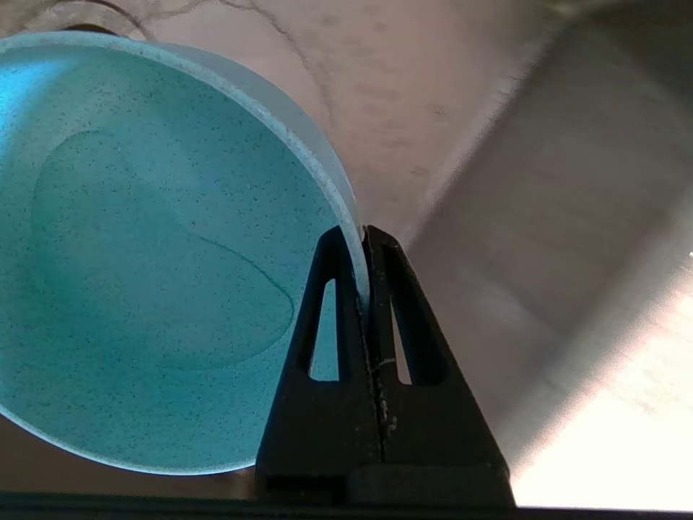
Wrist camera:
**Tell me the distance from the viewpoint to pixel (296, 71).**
about 36.0 cm

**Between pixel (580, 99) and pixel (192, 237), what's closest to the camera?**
pixel (192, 237)

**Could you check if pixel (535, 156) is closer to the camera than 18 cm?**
no

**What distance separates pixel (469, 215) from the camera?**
about 33.9 cm

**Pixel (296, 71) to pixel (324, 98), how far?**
about 3.0 cm

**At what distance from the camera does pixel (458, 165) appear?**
about 36.4 cm

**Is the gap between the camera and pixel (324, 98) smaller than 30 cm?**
no

